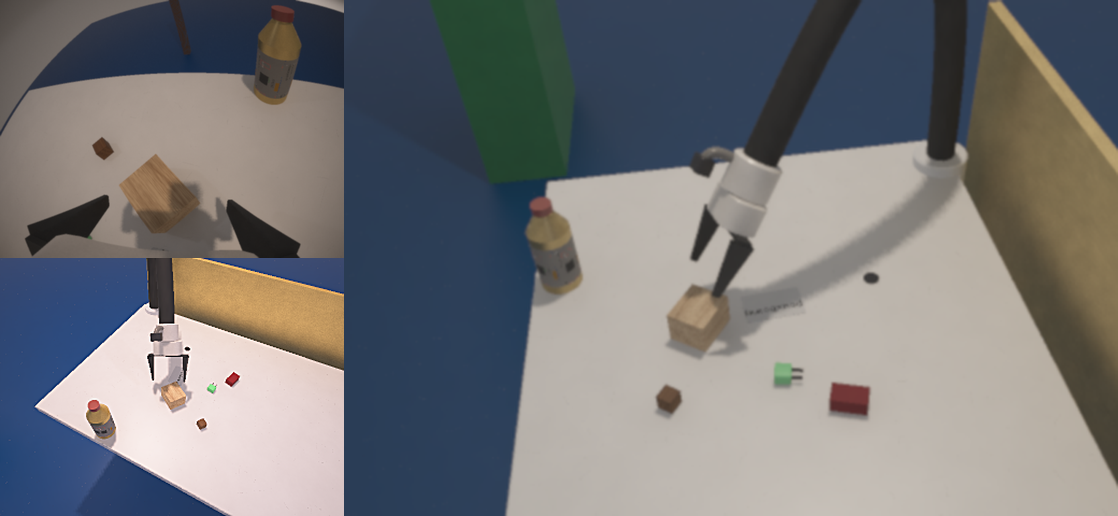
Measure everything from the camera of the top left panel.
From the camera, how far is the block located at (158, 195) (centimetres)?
16.5 centimetres, roughly.

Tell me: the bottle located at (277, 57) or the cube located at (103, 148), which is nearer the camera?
Going with the bottle.

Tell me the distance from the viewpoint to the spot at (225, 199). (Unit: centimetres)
I'd say 18.8 centimetres.

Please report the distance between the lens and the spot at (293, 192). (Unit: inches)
Close to 6.5 inches.

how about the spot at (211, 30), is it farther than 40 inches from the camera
Yes.

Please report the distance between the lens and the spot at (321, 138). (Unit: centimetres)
18.6 centimetres from the camera.

